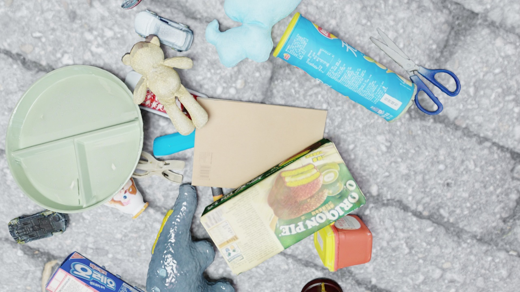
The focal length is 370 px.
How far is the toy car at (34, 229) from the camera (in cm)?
65.5
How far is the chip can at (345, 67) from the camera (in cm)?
56.1
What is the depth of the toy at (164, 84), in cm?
55.9
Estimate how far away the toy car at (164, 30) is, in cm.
56.8
